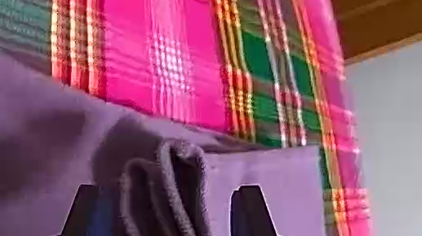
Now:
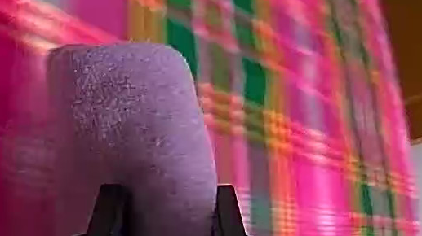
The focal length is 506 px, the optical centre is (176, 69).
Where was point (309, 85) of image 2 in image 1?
out of view
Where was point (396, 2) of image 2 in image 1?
out of view
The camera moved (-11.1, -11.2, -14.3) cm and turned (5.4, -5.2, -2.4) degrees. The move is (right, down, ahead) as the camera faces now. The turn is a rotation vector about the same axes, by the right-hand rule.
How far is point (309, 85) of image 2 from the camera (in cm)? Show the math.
Match in image 1: out of view, so can't triangulate
Depth ≈ 48.0 cm
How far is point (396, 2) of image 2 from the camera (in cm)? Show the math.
Match in image 1: out of view, so can't triangulate
Depth ≈ 179.3 cm
